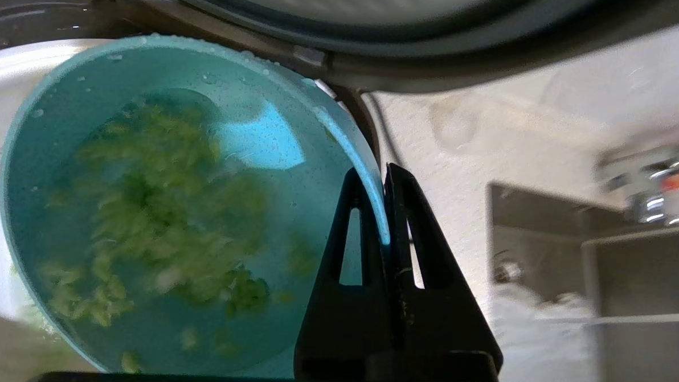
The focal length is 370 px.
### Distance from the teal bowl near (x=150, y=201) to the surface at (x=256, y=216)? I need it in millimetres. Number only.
43

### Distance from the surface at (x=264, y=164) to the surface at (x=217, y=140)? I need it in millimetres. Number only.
21

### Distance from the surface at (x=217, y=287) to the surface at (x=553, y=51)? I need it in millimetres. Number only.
176

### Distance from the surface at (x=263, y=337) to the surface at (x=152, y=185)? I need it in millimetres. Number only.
76

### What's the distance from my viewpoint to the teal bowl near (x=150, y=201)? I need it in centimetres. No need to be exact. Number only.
15

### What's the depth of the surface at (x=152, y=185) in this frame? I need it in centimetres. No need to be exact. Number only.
15

